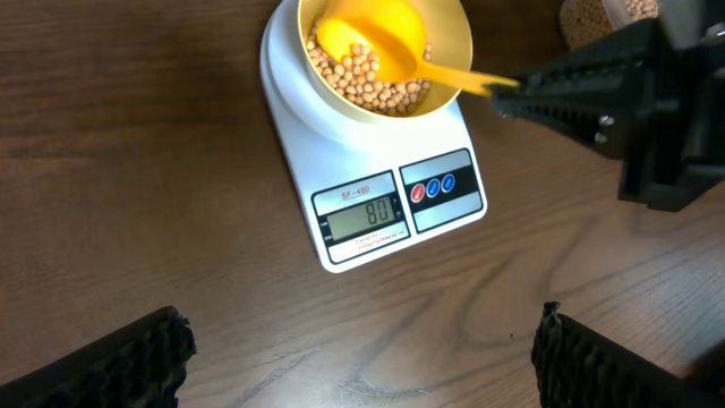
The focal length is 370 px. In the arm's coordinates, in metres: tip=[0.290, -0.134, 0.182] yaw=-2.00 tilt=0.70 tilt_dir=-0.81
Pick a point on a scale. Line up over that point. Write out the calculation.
Scale: at (386, 176)
Spot straight below the gripper: (288, 294)
Offset right in the picture: about 0.068 m
Offset up in the picture: about 0.090 m
Picture right, in the arm's axes = (cos(yaw), sin(yaw)) = (cos(-2.00), sin(-2.00)) = (-0.416, -0.909)
Picture up, in the arm's axes = (-sin(yaw), cos(yaw)) = (0.909, -0.416)
Move = offset right * picture right + offset up * picture up = 0.068 * (-0.416, -0.909) + 0.090 * (0.909, -0.416) = (0.054, -0.099) m
Goal = tip + move = (0.290, -0.134) + (0.054, -0.099) = (0.344, -0.233) m
Length of the move = sqrt(0.054^2 + (-0.099)^2) = 0.113 m
Lined up already (within 0.02 m)? 0.113 >= 0.02, so no
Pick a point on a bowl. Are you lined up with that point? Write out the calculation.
Bowl: at (457, 37)
Spot straight below the gripper: (288, 294)
Offset right in the picture: about 0.101 m
Offset up in the picture: about 0.181 m
Picture right, in the arm's axes = (cos(yaw), sin(yaw)) = (cos(-2.00), sin(-2.00)) = (-0.416, -0.909)
Picture up, in the arm's axes = (-sin(yaw), cos(yaw)) = (0.909, -0.416)
Move = offset right * picture right + offset up * picture up = 0.101 * (-0.416, -0.909) + 0.181 * (0.909, -0.416) = (0.123, -0.167) m
Goal = tip + move = (0.290, -0.134) + (0.123, -0.167) = (0.413, -0.301) m
Length of the move = sqrt(0.123^2 + (-0.167)^2) = 0.207 m
Lined up (within 0.02 m)? 0.207 >= 0.02, so no
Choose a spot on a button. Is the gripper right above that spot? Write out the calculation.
Button: at (449, 180)
Spot straight below the gripper: (288, 294)
Offset right in the picture: about 0.123 m
Offset up in the picture: about 0.092 m
Picture right, in the arm's axes = (cos(yaw), sin(yaw)) = (cos(-2.00), sin(-2.00)) = (-0.416, -0.909)
Picture up, in the arm's axes = (-sin(yaw), cos(yaw)) = (0.909, -0.416)
Move = offset right * picture right + offset up * picture up = 0.123 * (-0.416, -0.909) + 0.092 * (0.909, -0.416) = (0.032, -0.150) m
Goal = tip + move = (0.290, -0.134) + (0.032, -0.150) = (0.322, -0.284) m
Length of the move = sqrt(0.032^2 + (-0.150)^2) = 0.153 m
Lined up (within 0.02 m)? 0.153 >= 0.02, so no
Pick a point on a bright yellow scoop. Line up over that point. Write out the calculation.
Bright yellow scoop: at (376, 30)
Spot straight below the gripper: (288, 294)
Offset right in the picture: about 0.038 m
Offset up in the picture: about 0.168 m
Picture right, in the arm's axes = (cos(yaw), sin(yaw)) = (cos(-2.00), sin(-2.00)) = (-0.416, -0.909)
Picture up, in the arm's axes = (-sin(yaw), cos(yaw)) = (0.909, -0.416)
Move = offset right * picture right + offset up * picture up = 0.038 * (-0.416, -0.909) + 0.168 * (0.909, -0.416) = (0.137, -0.104) m
Goal = tip + move = (0.290, -0.134) + (0.137, -0.104) = (0.427, -0.238) m
Length of the move = sqrt(0.137^2 + (-0.104)^2) = 0.172 m
Lined up already (within 0.02 m)? 0.172 >= 0.02, so no
